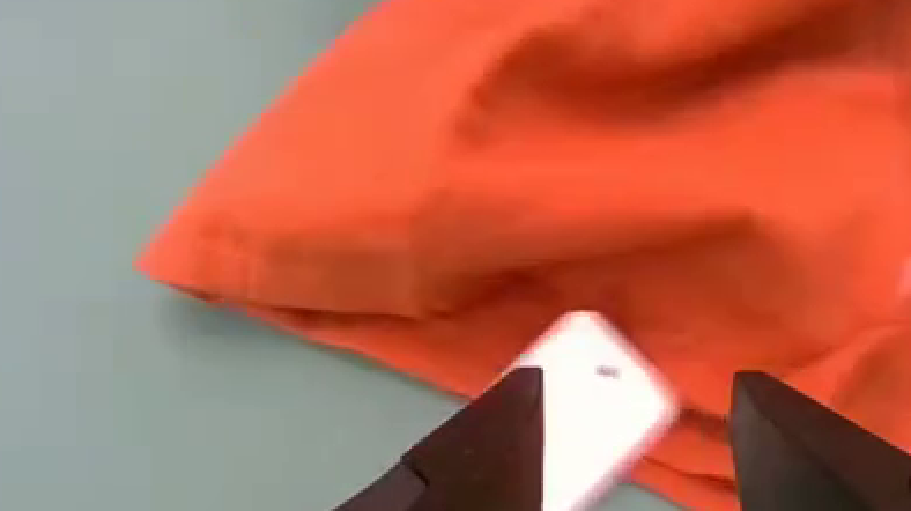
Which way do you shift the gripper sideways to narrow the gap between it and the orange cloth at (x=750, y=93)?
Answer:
Right.
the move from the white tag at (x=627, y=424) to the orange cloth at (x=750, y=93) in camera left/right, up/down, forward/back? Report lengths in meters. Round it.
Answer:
Right: 0.04 meters, up: 0.10 meters, forward: 0.03 meters.
